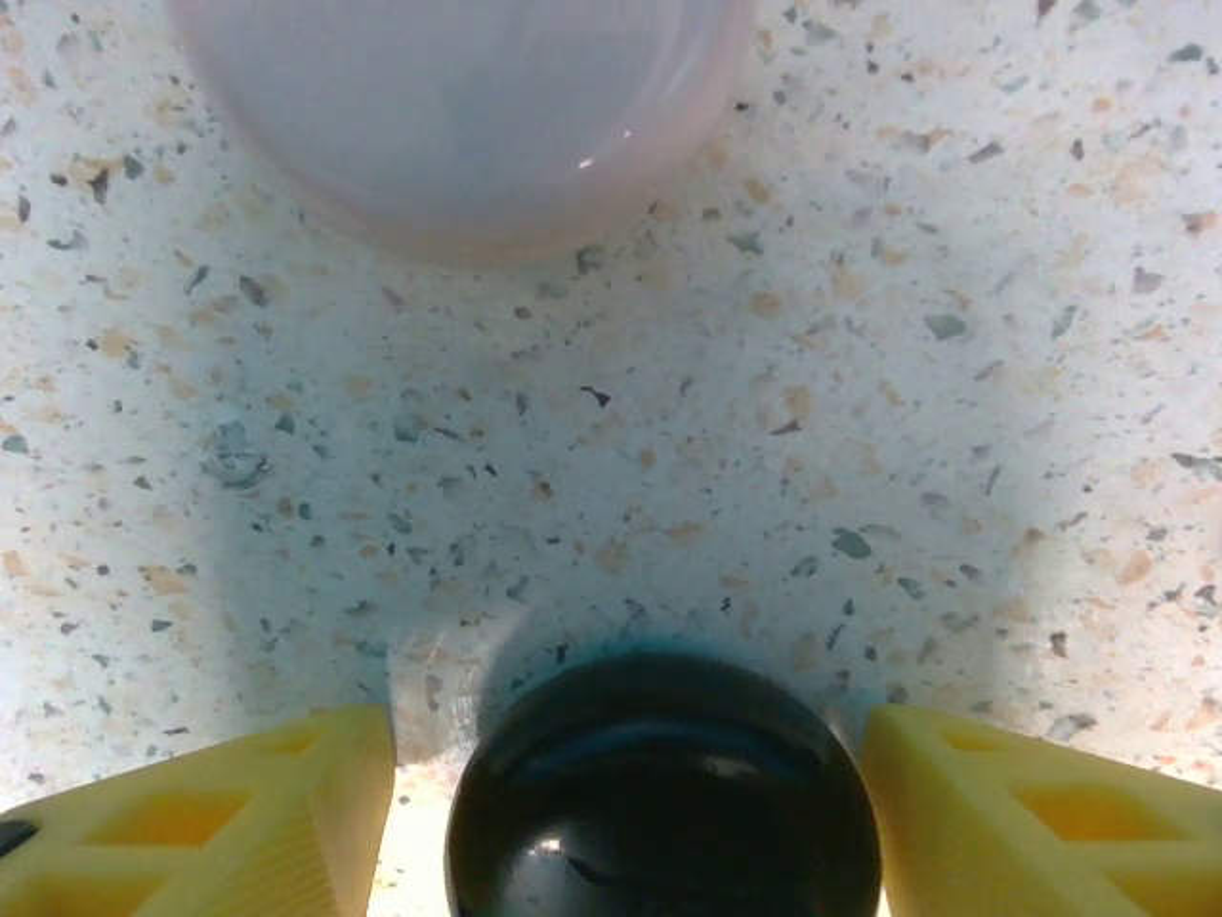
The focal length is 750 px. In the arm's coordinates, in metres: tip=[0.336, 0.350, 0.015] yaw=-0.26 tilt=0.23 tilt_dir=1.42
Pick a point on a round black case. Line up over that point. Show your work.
Round black case: pixel (667, 791)
Spot straight below the gripper: (624, 743)
Gap right in the picture ~ 0.005 m
Gap up in the picture ~ 0.003 m
Picture right, in the arm's axes = (cos(yaw), sin(yaw)) = (cos(-0.26), sin(-0.26)) = (0.966, -0.257)
Picture up, in the arm's axes = (-sin(yaw), cos(yaw)) = (0.257, 0.966)
Move = gap right * picture right + gap up * picture up = 0.005 * (0.966, -0.257) + 0.003 * (0.257, 0.966) = (0.006, 0.002) m
New position = tip + move = (0.336, 0.350) + (0.006, 0.002) = (0.342, 0.352) m
Length of the move = sqrt(0.006**2 + 0.002**2) = 0.006 m
Lined up to begin with (within 0.02 m)? 0.006 < 0.02, so yes
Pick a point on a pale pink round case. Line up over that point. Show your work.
Pale pink round case: pixel (461, 98)
Spot straight below the gripper: (624, 743)
Gap right in the picture ~ -0.011 m
Gap up in the picture ~ 0.069 m
Picture right, in the arm's axes = (cos(yaw), sin(yaw)) = (cos(-0.26), sin(-0.26)) = (0.966, -0.257)
Picture up, in the arm's axes = (-sin(yaw), cos(yaw)) = (0.257, 0.966)
Move = gap right * picture right + gap up * picture up = -0.011 * (0.966, -0.257) + 0.069 * (0.257, 0.966) = (0.007, 0.069) m
New position = tip + move = (0.336, 0.350) + (0.007, 0.069) = (0.343, 0.419) m
Length of the move = sqrt(0.007**2 + 0.069**2) = 0.069 m
Lined up to begin with (within 0.02 m)? 0.069 >= 0.02, so no
